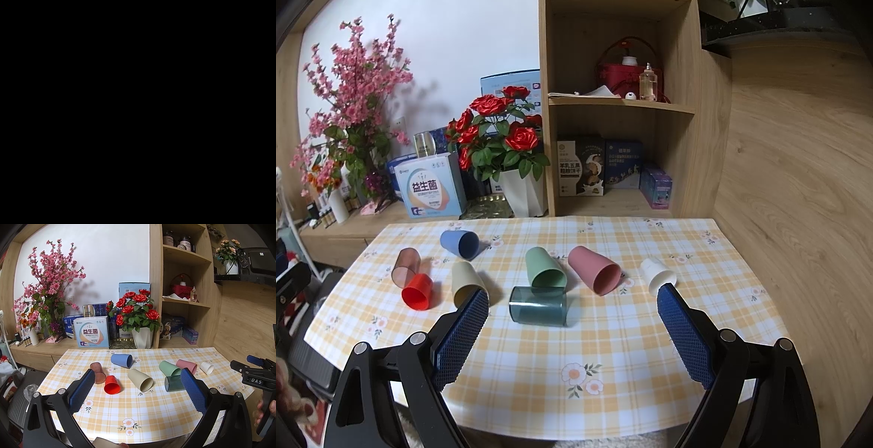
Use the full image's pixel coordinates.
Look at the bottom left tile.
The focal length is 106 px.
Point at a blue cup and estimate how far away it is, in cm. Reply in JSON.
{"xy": [121, 360], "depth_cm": 52.7}
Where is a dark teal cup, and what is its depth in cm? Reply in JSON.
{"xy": [173, 383], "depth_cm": 37.7}
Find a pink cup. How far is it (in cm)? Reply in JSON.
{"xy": [187, 364], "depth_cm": 47.8}
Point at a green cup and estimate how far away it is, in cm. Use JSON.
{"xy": [170, 368], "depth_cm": 45.8}
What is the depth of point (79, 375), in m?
0.46
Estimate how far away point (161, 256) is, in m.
0.49
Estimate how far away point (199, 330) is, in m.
0.81
